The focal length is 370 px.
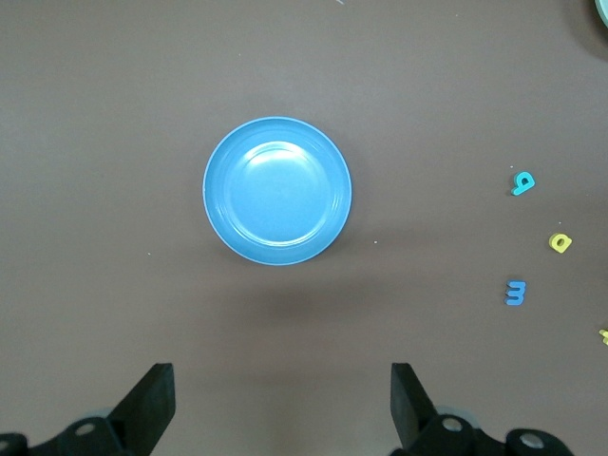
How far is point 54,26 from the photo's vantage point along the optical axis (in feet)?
1.552

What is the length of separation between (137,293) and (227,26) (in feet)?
1.284

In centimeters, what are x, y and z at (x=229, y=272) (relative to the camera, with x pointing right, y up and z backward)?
(-11.2, -5.8, -53.3)

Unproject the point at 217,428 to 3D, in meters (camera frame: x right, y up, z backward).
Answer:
(-0.143, -0.313, -0.581)

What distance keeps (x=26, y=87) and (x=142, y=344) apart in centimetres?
38.9

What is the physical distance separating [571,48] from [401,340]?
0.457 m

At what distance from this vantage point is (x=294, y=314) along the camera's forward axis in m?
0.545

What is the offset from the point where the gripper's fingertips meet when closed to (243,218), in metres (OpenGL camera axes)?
(-0.078, 0.082, -0.348)

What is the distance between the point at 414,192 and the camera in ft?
1.679

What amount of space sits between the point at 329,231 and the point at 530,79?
1.098 ft

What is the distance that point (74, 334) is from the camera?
55.2 centimetres

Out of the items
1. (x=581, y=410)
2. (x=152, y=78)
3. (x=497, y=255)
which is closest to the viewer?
(x=152, y=78)

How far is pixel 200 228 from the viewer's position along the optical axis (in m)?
0.522

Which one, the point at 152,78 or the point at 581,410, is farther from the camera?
the point at 581,410

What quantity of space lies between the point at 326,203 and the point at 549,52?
0.352 meters

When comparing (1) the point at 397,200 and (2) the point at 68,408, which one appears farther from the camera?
(2) the point at 68,408

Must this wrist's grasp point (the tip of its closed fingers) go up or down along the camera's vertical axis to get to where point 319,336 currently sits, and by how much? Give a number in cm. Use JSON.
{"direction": "down", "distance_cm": 9.4}

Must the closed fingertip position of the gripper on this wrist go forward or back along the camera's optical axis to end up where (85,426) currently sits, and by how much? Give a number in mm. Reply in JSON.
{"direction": "back", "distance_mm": 63}

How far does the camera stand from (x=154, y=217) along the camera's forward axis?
1.703ft

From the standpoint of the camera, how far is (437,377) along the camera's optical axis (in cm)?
56.3

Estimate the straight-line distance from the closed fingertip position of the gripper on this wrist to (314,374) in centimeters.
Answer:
42.9

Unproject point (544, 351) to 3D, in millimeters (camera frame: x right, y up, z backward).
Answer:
(362, -181, -556)

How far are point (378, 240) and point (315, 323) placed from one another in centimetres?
15.4

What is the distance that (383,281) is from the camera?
21.08 inches

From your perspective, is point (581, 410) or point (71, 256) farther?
point (581, 410)

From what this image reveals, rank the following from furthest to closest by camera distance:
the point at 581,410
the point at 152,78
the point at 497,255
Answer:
the point at 581,410, the point at 497,255, the point at 152,78

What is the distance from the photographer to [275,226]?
0.514 meters
